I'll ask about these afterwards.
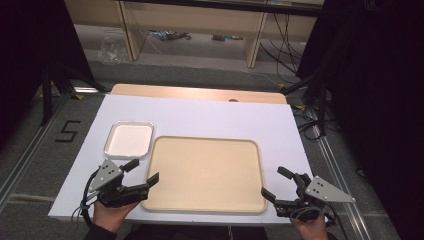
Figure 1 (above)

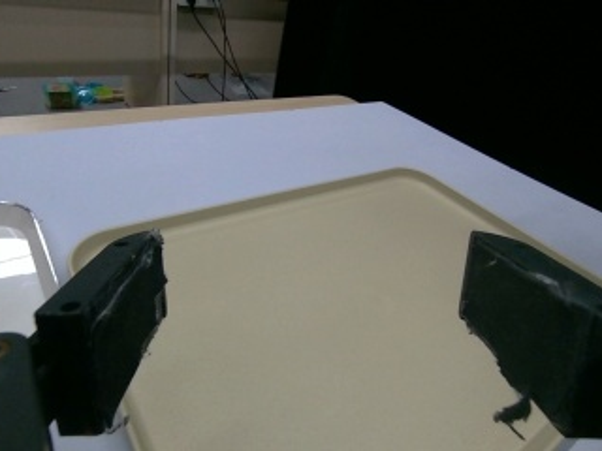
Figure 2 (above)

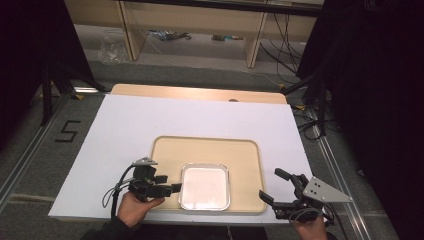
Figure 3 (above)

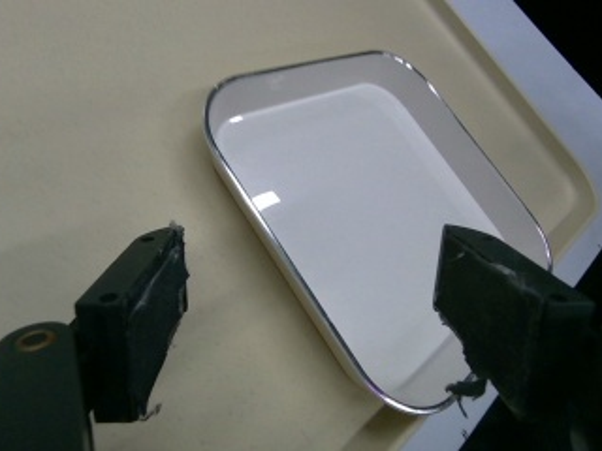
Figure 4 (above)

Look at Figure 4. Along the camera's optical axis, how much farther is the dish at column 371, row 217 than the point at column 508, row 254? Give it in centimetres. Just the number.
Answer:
12
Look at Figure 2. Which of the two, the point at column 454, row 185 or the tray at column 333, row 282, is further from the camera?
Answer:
point at column 454, row 185
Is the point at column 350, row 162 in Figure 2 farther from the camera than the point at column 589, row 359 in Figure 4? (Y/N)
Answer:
Y.
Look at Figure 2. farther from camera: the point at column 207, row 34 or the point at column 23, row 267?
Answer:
point at column 207, row 34
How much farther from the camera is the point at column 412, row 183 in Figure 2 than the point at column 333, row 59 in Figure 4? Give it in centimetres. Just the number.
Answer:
24
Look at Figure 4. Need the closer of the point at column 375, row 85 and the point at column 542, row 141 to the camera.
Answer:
point at column 375, row 85
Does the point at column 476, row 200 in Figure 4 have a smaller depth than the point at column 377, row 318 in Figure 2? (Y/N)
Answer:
Y.
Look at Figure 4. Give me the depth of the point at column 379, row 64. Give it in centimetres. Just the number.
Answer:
26
